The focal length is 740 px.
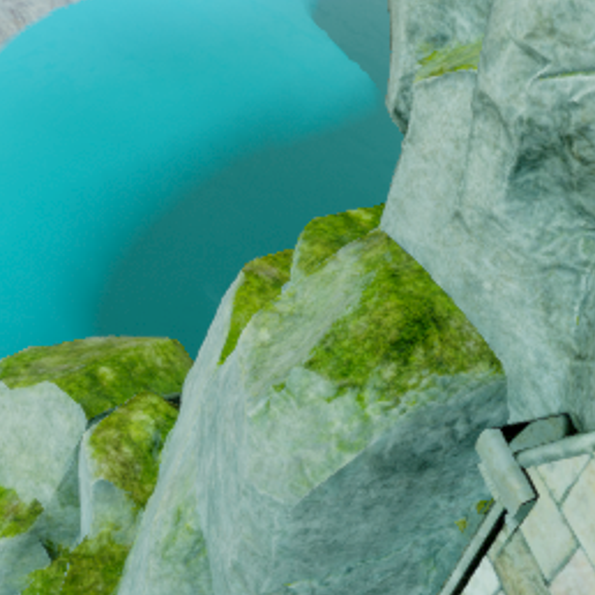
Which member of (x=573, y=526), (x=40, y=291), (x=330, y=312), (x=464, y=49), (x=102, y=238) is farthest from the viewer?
(x=102, y=238)

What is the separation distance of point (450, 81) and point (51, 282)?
25.5 m

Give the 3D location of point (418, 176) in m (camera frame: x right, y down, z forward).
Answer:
(0.87, -0.87, 5.13)

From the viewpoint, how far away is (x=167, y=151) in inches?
1394

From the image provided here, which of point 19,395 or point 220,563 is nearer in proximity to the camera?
point 220,563

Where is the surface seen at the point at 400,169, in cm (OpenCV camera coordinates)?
(76, -95, 533)

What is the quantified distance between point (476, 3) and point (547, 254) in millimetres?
1792

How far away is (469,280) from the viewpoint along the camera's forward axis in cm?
491

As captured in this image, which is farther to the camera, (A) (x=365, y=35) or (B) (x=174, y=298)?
(A) (x=365, y=35)

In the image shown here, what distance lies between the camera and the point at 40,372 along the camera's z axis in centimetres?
1198

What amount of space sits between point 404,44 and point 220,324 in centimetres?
408

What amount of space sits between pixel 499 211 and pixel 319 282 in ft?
6.33

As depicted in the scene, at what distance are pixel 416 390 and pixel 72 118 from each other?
105 feet

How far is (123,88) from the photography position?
120ft

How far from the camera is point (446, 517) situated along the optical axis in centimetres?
589

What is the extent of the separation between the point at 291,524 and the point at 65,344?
27.3 ft

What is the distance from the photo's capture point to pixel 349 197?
45839mm

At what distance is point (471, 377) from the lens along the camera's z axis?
4.95m

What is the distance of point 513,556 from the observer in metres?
4.31

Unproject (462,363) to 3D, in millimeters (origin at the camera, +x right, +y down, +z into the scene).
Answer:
(1106, 411, 4937)

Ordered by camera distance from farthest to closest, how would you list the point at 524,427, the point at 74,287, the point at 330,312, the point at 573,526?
the point at 74,287, the point at 330,312, the point at 524,427, the point at 573,526

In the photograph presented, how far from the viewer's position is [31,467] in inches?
454

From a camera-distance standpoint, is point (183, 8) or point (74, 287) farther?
point (183, 8)
